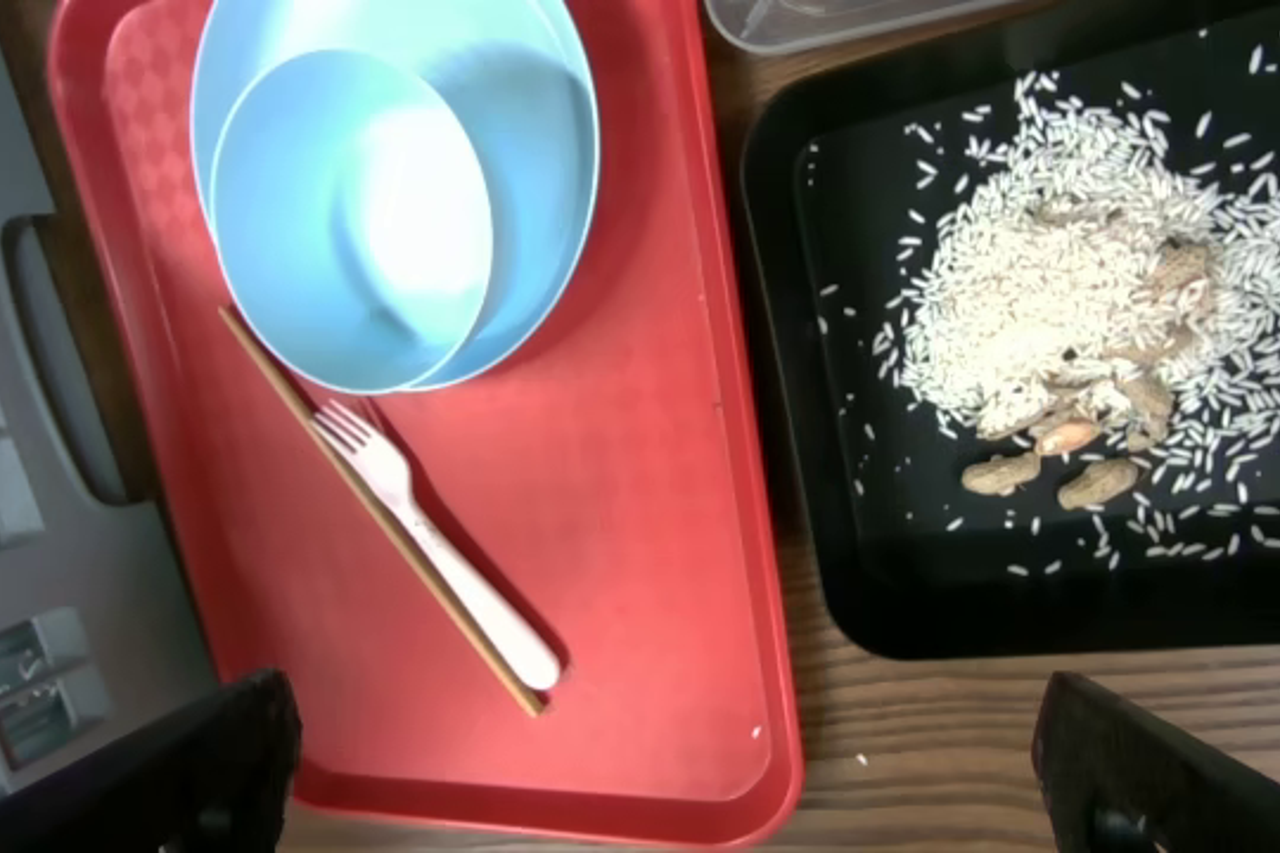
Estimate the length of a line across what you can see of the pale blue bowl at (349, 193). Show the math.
Real size ≈ 12.2 cm
Edge pixels: (317, 53), (388, 390)
Apparent size = √((388 - 317)² + (390 - 53)²) = 344 px
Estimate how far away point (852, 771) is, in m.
0.314
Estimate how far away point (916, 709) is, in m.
0.299
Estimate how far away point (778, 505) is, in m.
0.297
